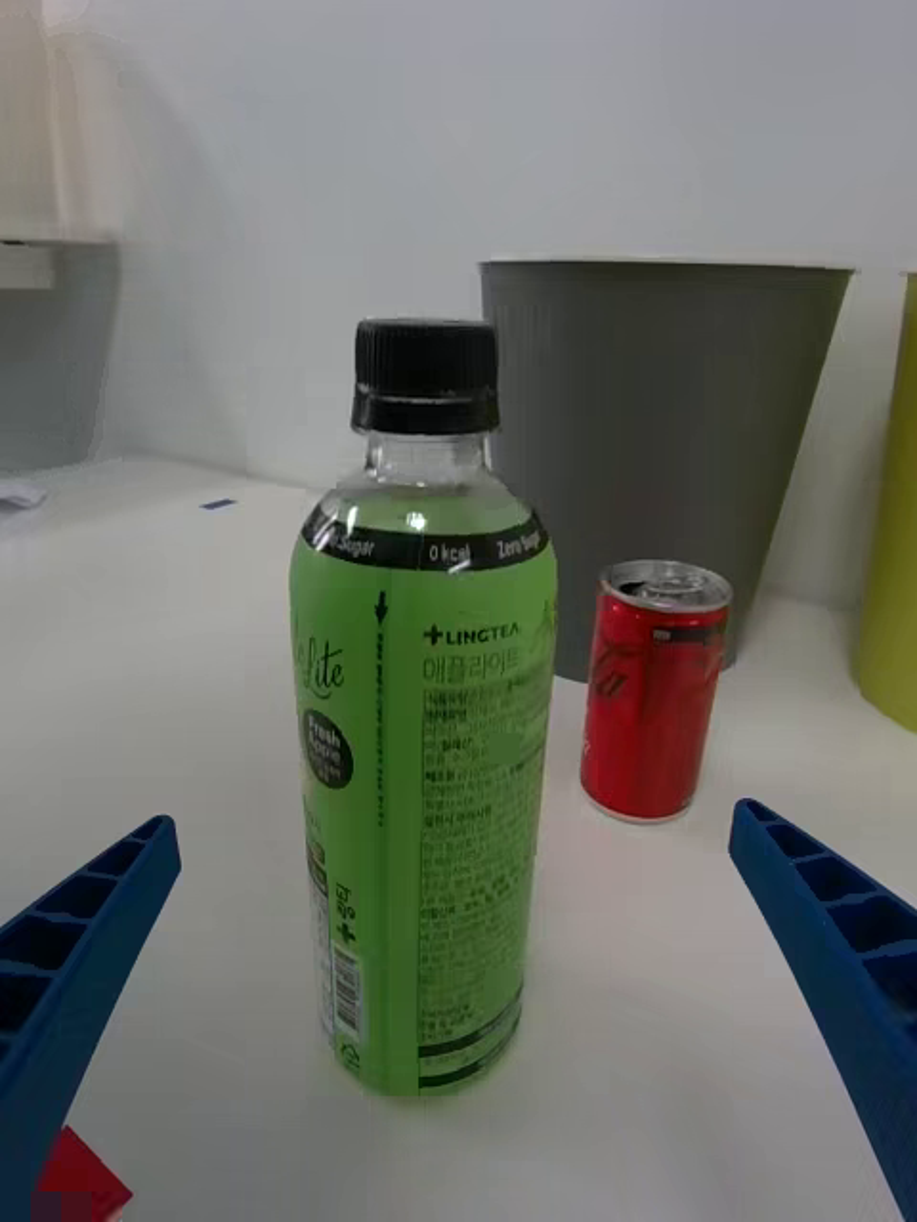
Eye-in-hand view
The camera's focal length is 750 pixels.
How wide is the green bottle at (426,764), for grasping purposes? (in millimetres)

Roughly 59 millimetres.

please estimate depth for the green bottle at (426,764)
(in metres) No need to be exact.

0.16 metres.

